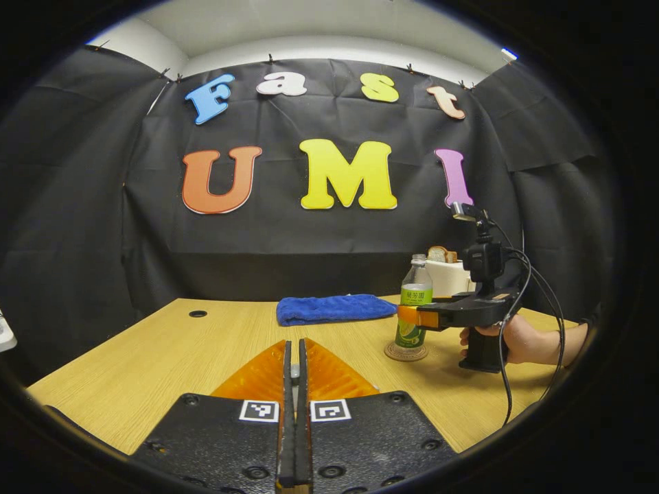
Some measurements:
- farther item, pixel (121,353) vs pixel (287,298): pixel (287,298)
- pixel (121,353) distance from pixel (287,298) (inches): 18.5
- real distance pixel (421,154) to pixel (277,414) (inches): 36.7
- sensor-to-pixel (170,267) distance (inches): 24.3
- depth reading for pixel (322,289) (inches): 27.4
